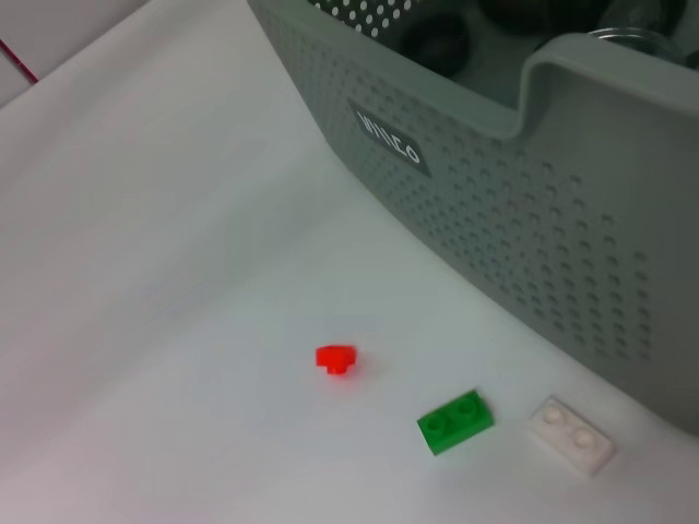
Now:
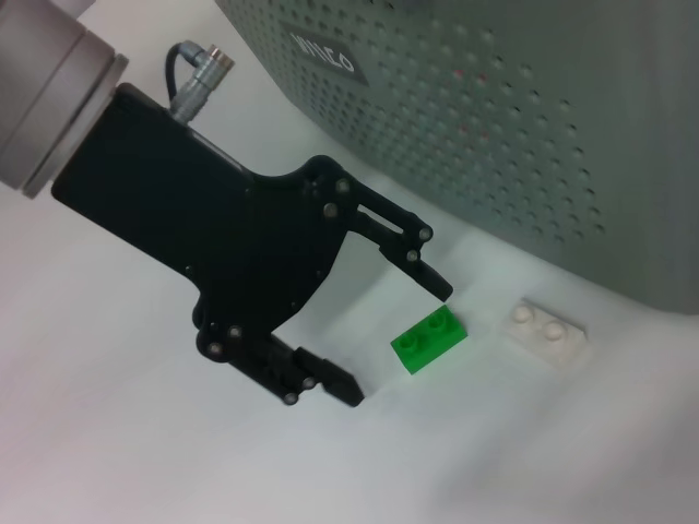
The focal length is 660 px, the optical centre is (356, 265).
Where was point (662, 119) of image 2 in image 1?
out of view
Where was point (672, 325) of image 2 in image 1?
[698, 448]
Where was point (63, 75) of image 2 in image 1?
moved
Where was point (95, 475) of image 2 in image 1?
[106, 508]
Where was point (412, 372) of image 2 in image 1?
[436, 453]
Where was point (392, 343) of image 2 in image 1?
[419, 421]
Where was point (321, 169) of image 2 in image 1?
moved
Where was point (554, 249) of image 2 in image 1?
[592, 357]
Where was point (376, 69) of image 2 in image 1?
[444, 169]
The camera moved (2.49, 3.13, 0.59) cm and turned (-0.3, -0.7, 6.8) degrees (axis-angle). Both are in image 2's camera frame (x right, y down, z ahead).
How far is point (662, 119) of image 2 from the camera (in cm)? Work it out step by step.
Match in image 1: out of view, so can't triangulate
Estimated depth ≈ 16.4 cm
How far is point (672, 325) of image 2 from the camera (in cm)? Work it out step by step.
Match in image 1: (698, 448)
Lens distortion: small
With the camera's turn undone = (698, 448) rotated by (0.3, 0.7, -6.8) degrees = (727, 403)
Shift in y = 403 - 325 = 78 px
Pixels from centre = 403 - 265 = 138 px
Depth = (focal length × move down - pixels from centre × move ahead) / shift = (660 × 3.13 - 138 × 0.59) / 78 = (2065.8 - 81.42) / 78 = 1984.38 / 78 = 25.4 cm
